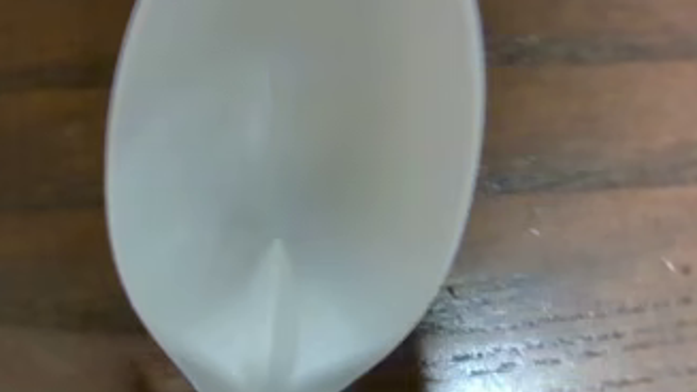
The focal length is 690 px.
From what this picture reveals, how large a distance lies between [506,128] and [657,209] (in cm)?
2.2

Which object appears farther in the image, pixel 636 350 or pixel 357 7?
pixel 636 350

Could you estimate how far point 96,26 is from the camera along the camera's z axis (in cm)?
7.5

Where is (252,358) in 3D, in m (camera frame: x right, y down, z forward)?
(-0.012, 0.020, 0.086)

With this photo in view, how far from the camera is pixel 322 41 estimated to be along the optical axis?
7.5 cm

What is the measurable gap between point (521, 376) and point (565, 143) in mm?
32

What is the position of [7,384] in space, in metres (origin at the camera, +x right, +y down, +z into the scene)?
(-0.046, 0.025, 0.088)

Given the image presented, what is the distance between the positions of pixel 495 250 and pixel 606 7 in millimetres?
31

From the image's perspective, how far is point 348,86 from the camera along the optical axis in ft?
0.25

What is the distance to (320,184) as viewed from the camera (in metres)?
0.08

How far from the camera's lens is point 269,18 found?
74mm

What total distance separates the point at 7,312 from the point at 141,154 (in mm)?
29

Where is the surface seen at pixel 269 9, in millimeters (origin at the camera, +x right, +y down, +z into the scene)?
(-9, -20, 74)

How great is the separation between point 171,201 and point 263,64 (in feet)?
0.06

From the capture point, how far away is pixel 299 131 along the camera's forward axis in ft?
0.26

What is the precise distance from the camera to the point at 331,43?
0.247 feet

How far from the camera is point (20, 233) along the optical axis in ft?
0.27

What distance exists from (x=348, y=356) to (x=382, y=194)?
0.070 feet

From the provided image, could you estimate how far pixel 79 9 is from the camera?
2.93 inches
